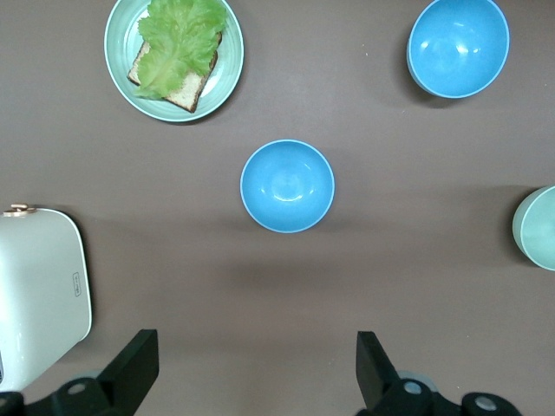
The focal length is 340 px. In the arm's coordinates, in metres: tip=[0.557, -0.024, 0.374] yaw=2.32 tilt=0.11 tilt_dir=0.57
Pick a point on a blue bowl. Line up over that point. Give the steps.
Blue bowl: pixel (288, 182)
Spot straight below the gripper: (278, 203)
Offset right in the picture ≈ 0.017 m
Offset up in the picture ≈ 0.032 m
Picture right, in the arm's axes = (cos(yaw), sin(yaw)) = (cos(2.32), sin(2.32)) = (-0.681, 0.732)
Picture up, in the arm's axes = (-sin(yaw), cos(yaw)) = (-0.732, -0.681)
Move = offset right × picture right + offset up × picture up = 0.017 × (-0.681, 0.732) + 0.032 × (-0.732, -0.681) = (-0.035, -0.009) m
New position = tip + move = (0.557, -0.024) + (-0.035, -0.009) = (0.522, -0.033) m
Length of the move = √((-0.035)² + (-0.009)²) = 0.036 m
Already lined up (within 0.02 m)? 0.036 ≥ 0.02, so no
